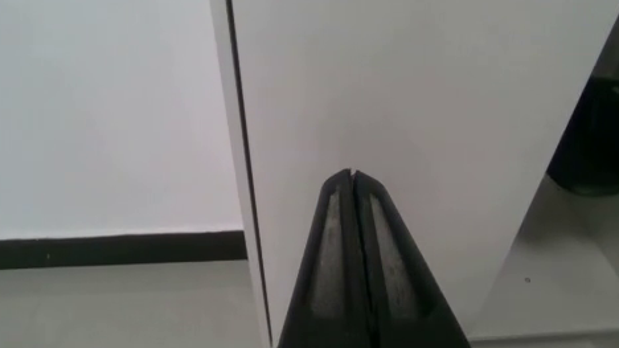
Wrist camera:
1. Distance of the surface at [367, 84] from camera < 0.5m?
Yep
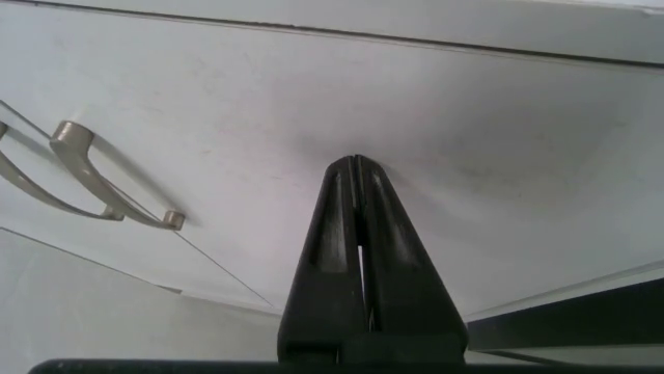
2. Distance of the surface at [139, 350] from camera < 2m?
Yep
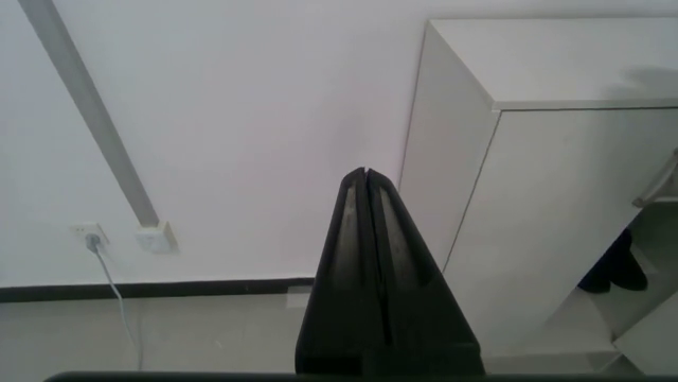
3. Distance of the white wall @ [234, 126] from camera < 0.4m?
Nope
